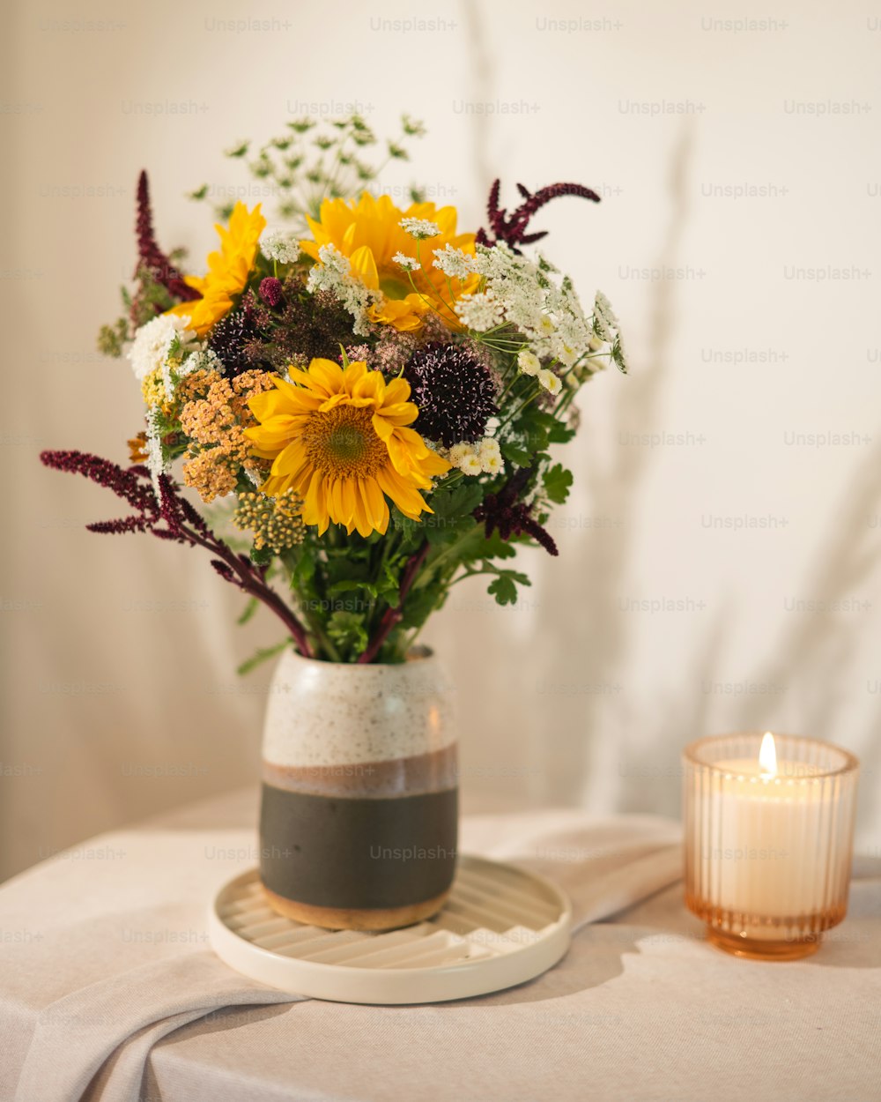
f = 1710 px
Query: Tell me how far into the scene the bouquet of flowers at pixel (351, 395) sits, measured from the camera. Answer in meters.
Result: 0.848
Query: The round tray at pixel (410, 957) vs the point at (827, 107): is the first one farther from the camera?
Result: no
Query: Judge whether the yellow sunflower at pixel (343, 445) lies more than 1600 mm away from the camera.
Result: no
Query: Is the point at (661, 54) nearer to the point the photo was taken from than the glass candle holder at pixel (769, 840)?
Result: no
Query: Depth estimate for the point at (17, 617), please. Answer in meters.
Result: 1.414
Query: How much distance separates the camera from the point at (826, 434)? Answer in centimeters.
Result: 114.2
